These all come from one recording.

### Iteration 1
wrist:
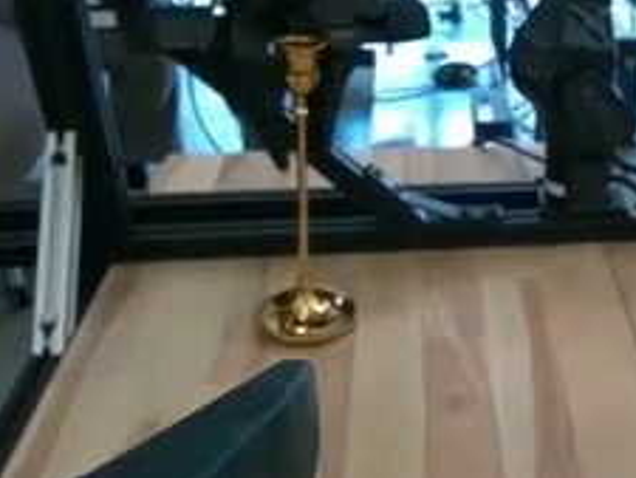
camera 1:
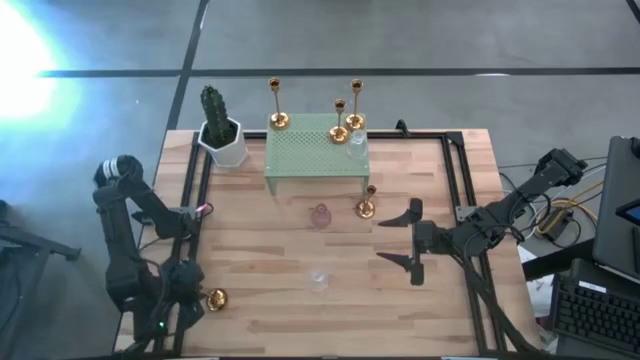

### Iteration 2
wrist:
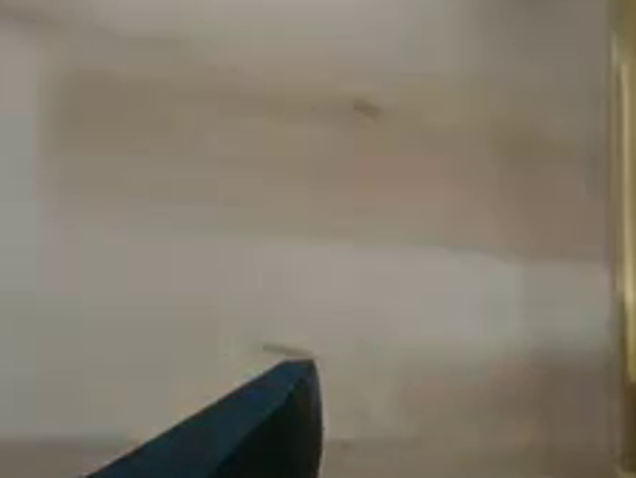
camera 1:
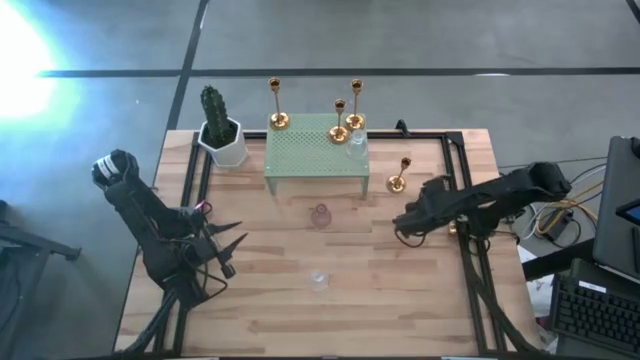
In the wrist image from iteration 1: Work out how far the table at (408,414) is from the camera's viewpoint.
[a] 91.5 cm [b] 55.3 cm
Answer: b
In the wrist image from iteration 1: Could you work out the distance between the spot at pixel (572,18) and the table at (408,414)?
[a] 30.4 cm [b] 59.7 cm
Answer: a
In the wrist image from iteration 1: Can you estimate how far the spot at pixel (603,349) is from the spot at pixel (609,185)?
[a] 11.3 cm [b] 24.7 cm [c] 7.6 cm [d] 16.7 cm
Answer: d
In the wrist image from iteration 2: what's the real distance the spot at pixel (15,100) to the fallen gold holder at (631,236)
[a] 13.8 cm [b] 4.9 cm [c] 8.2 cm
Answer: a
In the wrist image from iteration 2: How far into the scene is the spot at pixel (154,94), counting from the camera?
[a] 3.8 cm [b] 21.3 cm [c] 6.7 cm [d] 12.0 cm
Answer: b
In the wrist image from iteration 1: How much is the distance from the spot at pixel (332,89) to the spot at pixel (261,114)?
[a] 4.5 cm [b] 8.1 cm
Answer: a
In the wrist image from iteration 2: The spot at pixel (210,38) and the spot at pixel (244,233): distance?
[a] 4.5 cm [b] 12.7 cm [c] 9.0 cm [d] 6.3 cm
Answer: a
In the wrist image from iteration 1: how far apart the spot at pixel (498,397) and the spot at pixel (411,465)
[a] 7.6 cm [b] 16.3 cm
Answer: a
